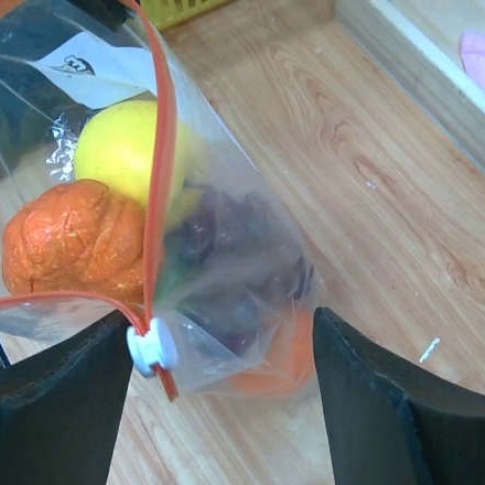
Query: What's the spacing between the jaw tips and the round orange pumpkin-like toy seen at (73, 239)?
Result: roughly 86 mm
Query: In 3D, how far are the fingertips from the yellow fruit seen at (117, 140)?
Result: roughly 131 mm
